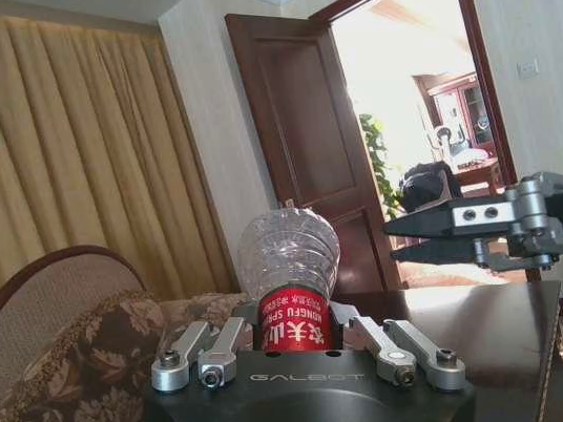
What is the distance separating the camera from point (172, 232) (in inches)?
108.82

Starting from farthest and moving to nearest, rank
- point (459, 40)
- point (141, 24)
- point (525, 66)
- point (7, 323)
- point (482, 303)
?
point (141, 24)
point (459, 40)
point (525, 66)
point (7, 323)
point (482, 303)

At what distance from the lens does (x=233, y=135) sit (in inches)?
91.32

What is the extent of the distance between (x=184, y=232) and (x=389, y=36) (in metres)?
1.857

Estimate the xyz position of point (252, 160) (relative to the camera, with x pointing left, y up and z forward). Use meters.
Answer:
(0.160, 0.278, 2.277)

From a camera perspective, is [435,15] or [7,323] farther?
[435,15]

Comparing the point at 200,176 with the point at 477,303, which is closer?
the point at 477,303

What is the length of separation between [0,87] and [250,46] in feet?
4.291

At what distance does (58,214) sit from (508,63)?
8.081ft

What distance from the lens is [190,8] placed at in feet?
7.596

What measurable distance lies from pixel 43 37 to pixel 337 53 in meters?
1.760

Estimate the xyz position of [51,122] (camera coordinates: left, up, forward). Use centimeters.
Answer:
(127.2, 49.2, 226.2)

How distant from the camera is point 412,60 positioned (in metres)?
2.671

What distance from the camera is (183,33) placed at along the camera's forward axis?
2381 mm

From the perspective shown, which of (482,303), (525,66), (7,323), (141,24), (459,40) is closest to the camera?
(482,303)

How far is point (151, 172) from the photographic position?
8.926 ft

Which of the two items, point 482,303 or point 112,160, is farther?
point 112,160

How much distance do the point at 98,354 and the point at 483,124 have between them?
2.250 m

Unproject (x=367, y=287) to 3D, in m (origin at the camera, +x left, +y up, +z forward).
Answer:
(-0.509, -0.456, 2.473)

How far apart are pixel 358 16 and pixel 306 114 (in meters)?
0.793

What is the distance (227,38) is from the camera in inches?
89.43

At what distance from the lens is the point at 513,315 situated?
0.637 metres

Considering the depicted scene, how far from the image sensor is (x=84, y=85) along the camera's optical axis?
8.067ft
